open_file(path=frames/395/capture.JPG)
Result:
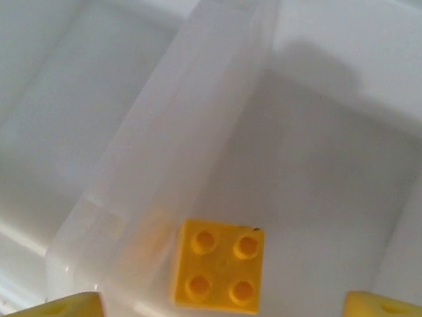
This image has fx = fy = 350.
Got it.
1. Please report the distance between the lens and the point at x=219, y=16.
roughly 5.0 inches
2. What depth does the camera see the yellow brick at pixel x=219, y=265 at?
roughly 5.3 inches
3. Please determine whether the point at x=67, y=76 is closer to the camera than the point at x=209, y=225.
no
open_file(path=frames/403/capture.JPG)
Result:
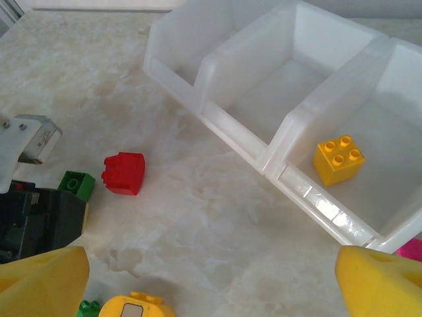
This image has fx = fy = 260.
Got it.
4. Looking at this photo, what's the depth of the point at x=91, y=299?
roughly 10.3 inches
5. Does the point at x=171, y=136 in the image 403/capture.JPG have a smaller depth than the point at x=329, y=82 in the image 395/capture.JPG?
no
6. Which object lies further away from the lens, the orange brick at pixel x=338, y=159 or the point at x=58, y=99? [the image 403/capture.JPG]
the point at x=58, y=99
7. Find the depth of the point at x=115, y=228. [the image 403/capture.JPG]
roughly 11.7 inches
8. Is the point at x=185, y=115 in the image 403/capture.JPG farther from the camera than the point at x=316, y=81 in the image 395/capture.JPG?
yes
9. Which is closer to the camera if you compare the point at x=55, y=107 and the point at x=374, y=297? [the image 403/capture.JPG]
the point at x=374, y=297
